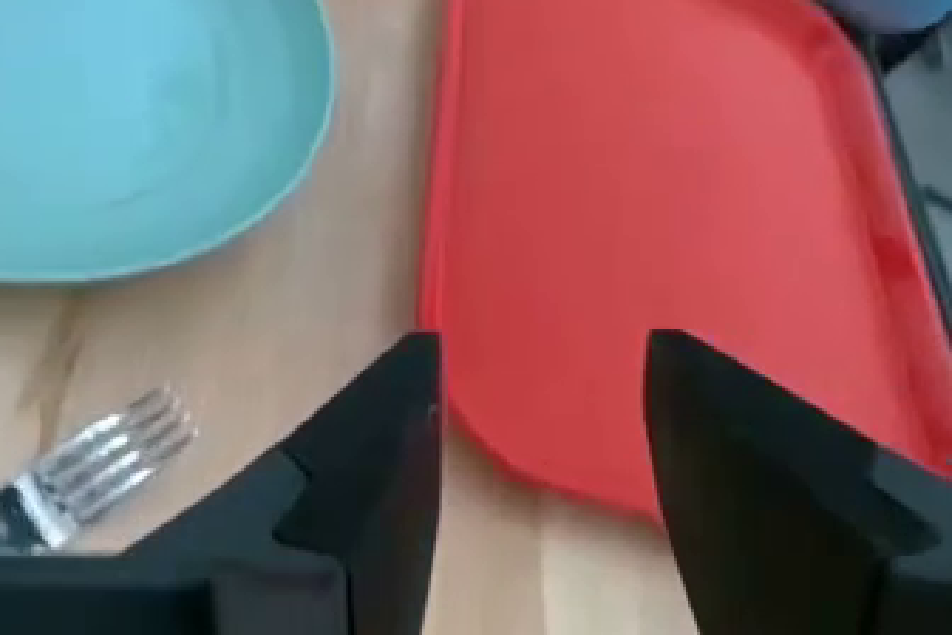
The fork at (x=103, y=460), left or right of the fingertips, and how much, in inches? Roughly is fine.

5 to the left

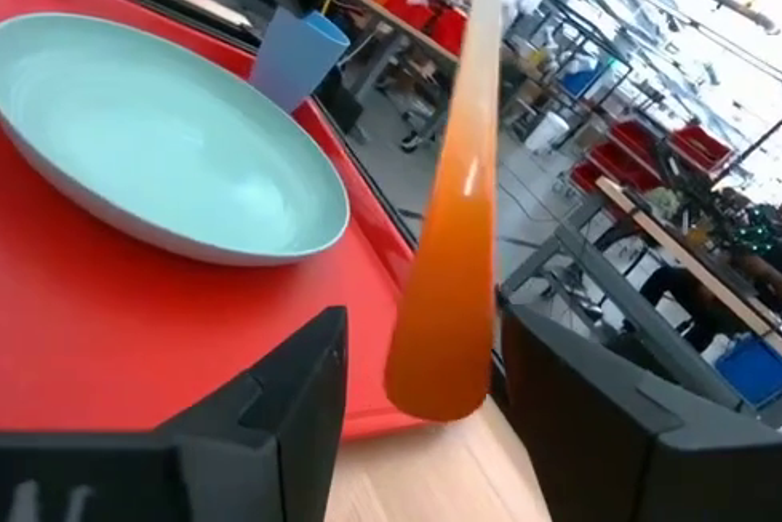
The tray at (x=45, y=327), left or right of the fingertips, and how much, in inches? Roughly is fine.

6 to the left

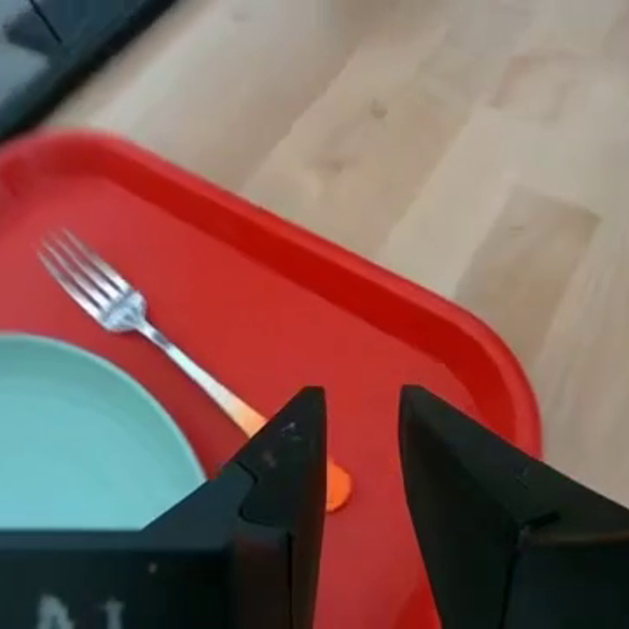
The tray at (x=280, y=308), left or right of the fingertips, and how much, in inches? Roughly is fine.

1 to the left

